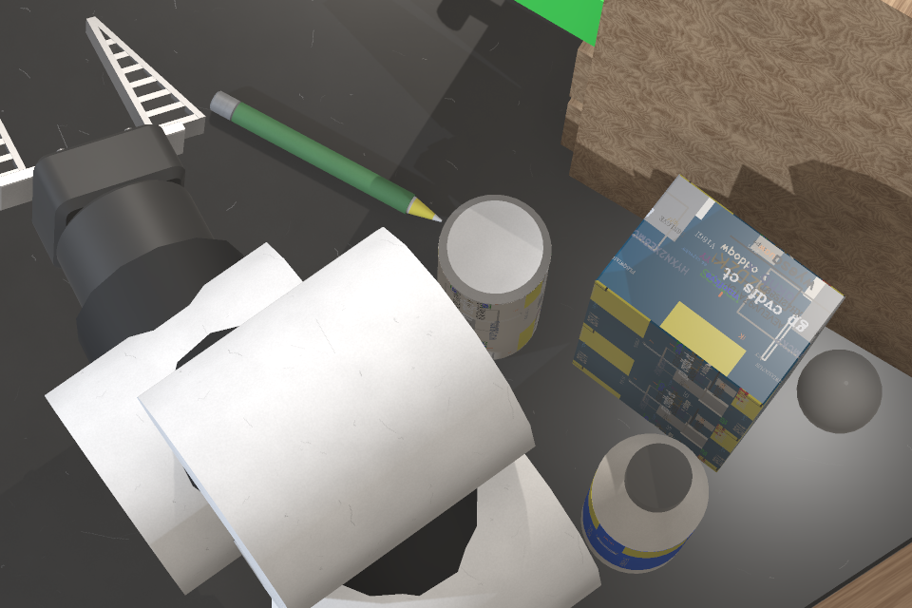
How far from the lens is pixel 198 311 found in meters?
1.093

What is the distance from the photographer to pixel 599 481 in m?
1.176

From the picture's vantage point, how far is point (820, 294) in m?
1.116

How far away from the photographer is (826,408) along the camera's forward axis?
1.251 meters

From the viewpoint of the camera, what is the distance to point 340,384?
95.9cm

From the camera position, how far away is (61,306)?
4.253 feet

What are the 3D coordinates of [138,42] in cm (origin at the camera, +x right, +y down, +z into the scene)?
(-16.9, -13.9, 133.0)

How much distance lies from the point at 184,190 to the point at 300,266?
0.491ft

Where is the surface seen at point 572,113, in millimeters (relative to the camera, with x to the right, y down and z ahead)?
(58, -95, 1253)

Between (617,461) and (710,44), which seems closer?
(710,44)

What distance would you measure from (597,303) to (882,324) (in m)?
0.173

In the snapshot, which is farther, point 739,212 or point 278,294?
point 739,212

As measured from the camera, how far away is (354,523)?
968 millimetres

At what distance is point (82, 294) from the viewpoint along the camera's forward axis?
114.2 centimetres

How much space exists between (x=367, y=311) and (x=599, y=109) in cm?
26.1

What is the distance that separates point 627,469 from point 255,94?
12.63 inches

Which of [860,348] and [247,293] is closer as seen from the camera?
[247,293]
